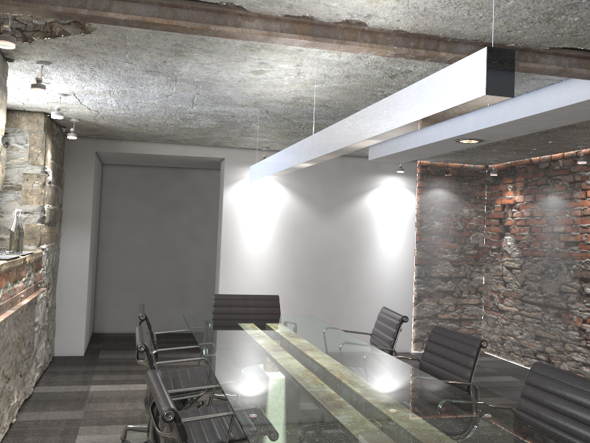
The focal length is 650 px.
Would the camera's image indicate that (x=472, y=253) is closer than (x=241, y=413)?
No

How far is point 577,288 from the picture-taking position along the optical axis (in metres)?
4.56

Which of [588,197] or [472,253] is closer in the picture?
[588,197]

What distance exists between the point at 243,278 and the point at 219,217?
72 cm

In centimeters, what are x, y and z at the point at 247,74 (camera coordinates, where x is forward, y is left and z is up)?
(354, 26, 81)

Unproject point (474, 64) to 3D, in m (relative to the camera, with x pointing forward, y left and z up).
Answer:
(1.51, -0.42, 0.37)

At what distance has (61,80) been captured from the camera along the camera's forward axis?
3.90 metres

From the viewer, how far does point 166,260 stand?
26.1 ft

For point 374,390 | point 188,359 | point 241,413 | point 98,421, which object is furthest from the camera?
point 98,421

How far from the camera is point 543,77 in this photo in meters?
3.32

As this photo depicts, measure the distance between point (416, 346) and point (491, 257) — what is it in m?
1.81

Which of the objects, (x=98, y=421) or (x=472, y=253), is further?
(x=472, y=253)

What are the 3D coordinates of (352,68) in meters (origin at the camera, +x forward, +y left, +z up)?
(3.31, -0.30, 0.79)

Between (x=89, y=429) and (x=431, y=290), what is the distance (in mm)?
3855

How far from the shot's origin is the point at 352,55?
3.05m

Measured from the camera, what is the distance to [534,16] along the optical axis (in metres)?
2.41

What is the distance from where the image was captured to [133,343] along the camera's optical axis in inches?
283

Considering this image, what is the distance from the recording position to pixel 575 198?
4.61 m

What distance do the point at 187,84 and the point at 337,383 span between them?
2.10 m

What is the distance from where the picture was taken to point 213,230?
8.10 meters

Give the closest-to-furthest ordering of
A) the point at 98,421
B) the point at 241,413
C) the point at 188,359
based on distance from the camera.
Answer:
the point at 241,413 < the point at 188,359 < the point at 98,421

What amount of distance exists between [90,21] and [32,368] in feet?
10.9

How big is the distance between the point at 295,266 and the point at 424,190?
5.40ft
